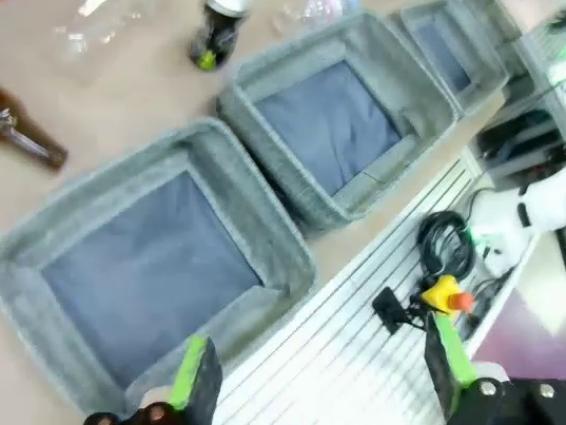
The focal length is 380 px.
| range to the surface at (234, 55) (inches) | 20 |
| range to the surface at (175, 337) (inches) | 16 |
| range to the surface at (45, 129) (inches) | 15 |
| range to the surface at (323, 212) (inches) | 17 |
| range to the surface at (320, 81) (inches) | 22 |
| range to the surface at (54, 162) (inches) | 14 |
